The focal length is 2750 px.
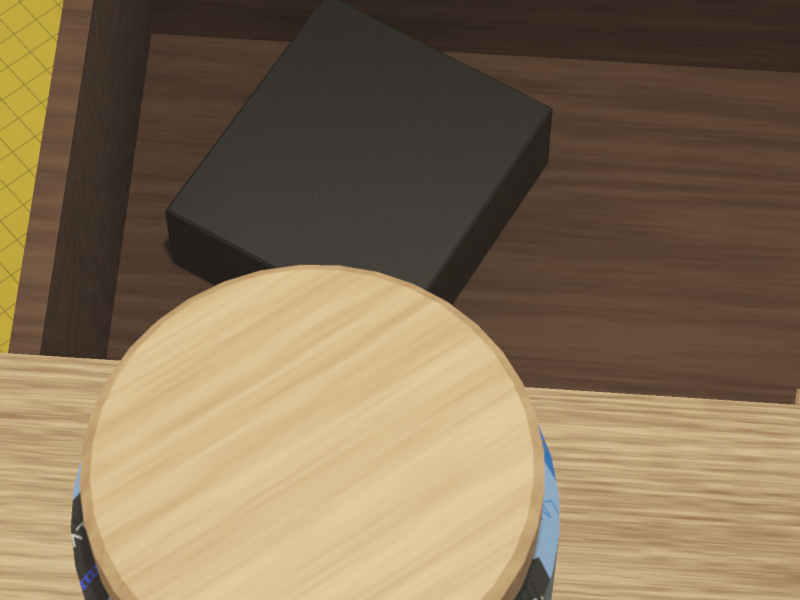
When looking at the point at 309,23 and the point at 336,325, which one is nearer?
the point at 336,325

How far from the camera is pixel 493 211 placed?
2.638 feet

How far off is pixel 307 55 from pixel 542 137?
7.4 cm

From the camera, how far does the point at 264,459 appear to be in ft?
1.550

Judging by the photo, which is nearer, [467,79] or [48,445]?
[48,445]

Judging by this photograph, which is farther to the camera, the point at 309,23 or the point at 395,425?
the point at 309,23

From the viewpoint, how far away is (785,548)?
2.056ft

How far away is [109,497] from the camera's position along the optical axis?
46.9cm

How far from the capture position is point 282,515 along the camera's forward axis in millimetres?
468

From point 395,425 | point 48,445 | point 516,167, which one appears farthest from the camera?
point 516,167

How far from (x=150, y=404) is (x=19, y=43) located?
584mm

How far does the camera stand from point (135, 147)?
2.756 ft

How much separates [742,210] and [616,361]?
0.212 ft

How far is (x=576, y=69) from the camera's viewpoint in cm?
85.3

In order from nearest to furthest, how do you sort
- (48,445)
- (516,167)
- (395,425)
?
1. (395,425)
2. (48,445)
3. (516,167)

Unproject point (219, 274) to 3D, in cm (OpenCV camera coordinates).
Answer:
(-5.3, -0.7, 80.8)

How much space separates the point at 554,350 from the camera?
808mm

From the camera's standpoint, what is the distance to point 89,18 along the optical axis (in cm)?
73.6

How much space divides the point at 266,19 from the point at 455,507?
0.402m

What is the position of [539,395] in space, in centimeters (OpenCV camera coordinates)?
(3.3, 2.2, 64.5)

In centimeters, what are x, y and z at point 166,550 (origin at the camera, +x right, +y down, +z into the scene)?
(-3.9, 4.2, 46.5)

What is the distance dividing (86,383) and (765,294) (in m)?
0.250

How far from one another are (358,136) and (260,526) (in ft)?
1.141
